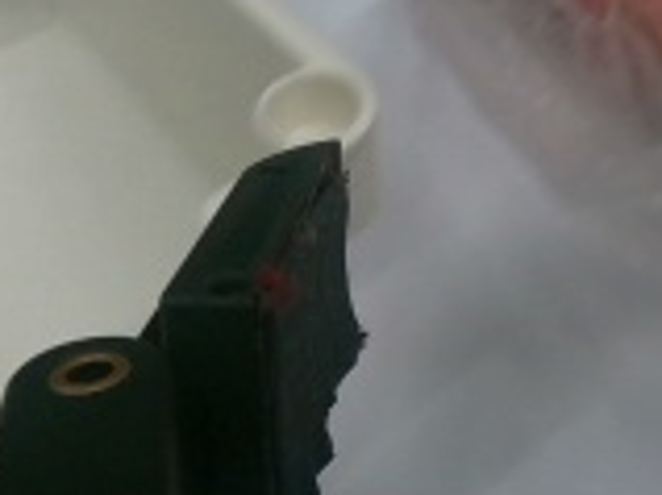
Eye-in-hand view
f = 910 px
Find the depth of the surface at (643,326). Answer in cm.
20.8 cm.
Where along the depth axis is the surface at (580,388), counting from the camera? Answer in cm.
20.1 cm.
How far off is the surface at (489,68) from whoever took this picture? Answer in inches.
10.3 in.
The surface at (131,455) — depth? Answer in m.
0.065 m.
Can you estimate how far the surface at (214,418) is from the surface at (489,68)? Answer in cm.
20.2 cm.
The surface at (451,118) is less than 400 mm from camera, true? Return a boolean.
True
